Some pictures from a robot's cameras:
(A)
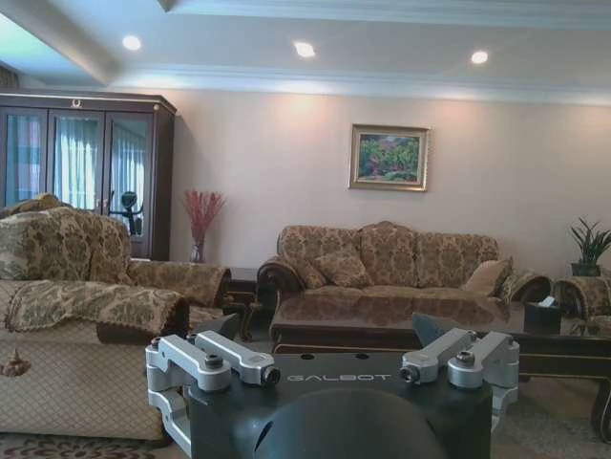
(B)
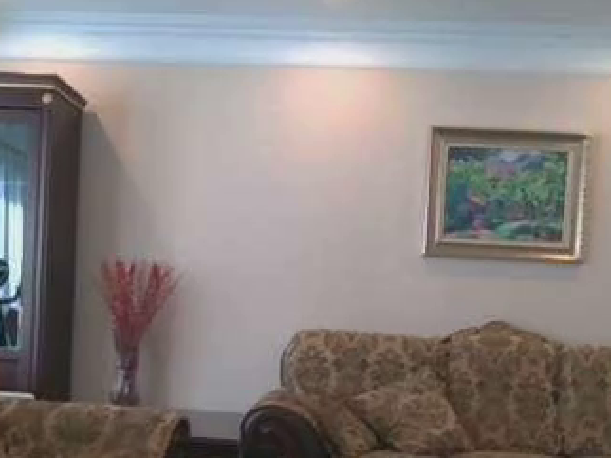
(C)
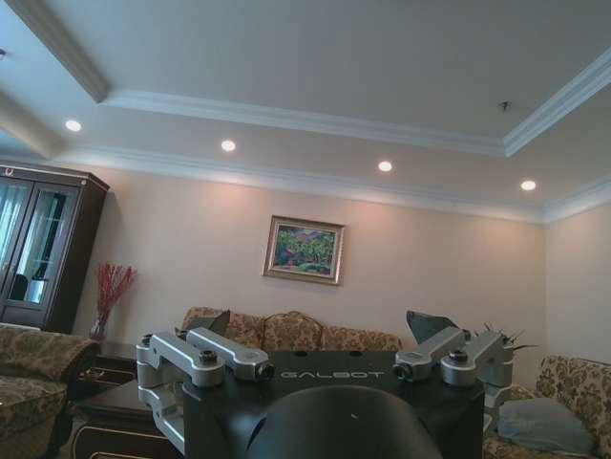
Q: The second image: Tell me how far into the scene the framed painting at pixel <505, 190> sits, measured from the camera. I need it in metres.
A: 3.78m.
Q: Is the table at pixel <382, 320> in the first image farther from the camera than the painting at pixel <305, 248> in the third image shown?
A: No.
